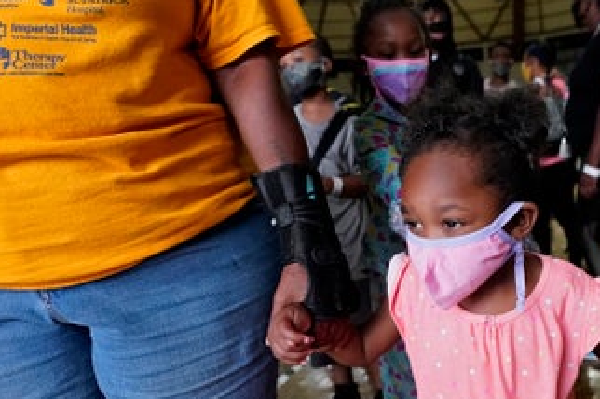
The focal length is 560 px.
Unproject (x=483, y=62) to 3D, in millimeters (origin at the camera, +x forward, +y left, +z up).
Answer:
(17444, -5880, 4305)

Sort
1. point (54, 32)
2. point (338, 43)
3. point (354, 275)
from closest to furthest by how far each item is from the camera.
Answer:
point (54, 32) < point (354, 275) < point (338, 43)

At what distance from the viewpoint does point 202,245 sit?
0.98 m

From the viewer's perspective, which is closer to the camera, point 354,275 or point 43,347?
point 43,347

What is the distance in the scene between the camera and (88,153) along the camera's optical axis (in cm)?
91

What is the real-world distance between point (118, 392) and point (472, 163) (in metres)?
0.69

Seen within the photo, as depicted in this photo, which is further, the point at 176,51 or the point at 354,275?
the point at 354,275

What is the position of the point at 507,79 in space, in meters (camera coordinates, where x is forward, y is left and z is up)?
(4.50, -1.73, 0.99)

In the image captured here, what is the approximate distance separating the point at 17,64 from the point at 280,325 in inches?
19.8

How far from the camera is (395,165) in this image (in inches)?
58.4

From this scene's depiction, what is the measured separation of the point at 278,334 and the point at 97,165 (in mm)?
359

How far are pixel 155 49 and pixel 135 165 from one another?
6.9 inches

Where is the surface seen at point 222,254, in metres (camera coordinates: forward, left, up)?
(0.99, 0.12, -0.10)

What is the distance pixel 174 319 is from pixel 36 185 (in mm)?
272

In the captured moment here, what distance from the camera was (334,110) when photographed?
2516 millimetres

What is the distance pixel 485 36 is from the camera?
17.4 metres

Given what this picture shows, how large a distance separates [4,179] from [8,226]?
66 mm

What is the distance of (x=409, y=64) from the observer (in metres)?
1.53

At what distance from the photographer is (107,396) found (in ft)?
3.30

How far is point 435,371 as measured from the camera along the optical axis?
0.89 m

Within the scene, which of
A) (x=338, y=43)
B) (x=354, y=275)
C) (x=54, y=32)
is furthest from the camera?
(x=338, y=43)

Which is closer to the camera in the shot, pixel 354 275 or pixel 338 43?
pixel 354 275

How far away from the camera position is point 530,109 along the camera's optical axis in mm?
1004
